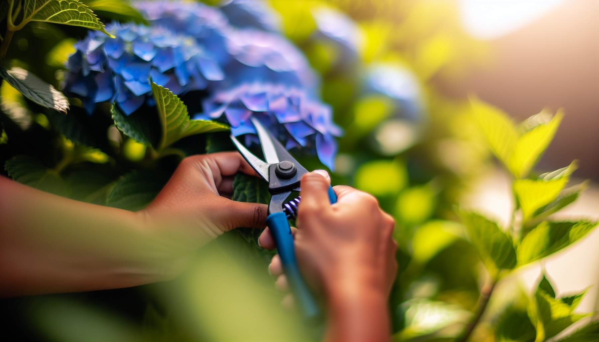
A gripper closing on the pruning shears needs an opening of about 7 centimetres.
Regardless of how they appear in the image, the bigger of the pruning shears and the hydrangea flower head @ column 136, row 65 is the pruning shears.
